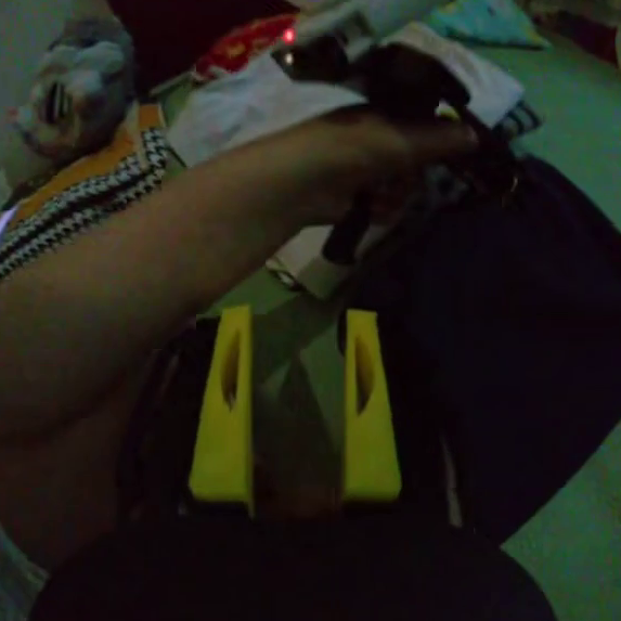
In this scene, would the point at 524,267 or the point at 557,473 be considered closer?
the point at 557,473

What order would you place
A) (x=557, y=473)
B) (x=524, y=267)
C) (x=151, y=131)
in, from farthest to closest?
1. (x=151, y=131)
2. (x=524, y=267)
3. (x=557, y=473)

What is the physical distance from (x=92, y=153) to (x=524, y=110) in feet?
3.144

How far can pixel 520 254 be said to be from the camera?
0.248 metres

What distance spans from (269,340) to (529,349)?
0.246 metres

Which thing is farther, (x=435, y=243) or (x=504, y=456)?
(x=435, y=243)

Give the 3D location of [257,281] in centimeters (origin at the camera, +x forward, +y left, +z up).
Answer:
(34.8, 6.2, 3.4)

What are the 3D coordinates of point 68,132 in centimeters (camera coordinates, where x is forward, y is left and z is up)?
(55.8, 62.4, 47.2)

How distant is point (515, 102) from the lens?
284 mm

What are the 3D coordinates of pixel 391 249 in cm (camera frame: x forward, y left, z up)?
(32.1, -8.9, 6.7)

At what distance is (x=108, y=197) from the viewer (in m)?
0.576

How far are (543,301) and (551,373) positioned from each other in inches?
2.61

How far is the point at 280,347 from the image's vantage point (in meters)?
0.303

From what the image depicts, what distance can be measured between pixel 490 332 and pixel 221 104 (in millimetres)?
386

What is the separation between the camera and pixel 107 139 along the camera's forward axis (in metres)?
0.639

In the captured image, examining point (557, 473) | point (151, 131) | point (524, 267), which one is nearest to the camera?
point (557, 473)

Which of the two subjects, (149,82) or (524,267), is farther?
(149,82)

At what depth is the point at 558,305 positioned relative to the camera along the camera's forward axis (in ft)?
0.739

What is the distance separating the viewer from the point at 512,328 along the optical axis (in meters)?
0.227

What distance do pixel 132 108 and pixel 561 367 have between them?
3.448 feet

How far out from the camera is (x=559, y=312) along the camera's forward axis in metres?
0.223

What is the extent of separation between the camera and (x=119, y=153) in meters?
0.605

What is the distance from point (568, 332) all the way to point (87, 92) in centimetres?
99.8
